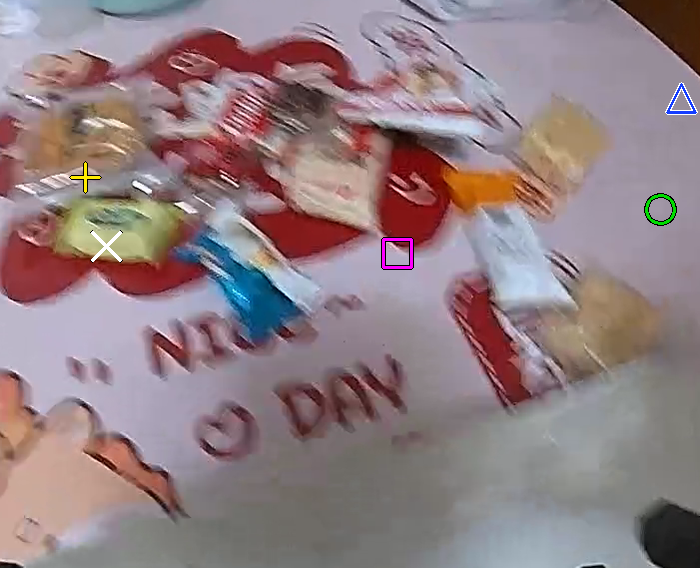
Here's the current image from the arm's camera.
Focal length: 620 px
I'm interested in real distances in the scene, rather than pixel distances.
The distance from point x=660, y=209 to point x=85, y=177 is 444 mm.
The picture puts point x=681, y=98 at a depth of 621 mm.
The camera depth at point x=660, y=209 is 478 mm.
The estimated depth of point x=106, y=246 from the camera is 348 mm.
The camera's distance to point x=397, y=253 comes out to 392 mm.
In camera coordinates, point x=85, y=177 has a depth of 358 mm.
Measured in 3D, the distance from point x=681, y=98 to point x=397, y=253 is 471 mm.
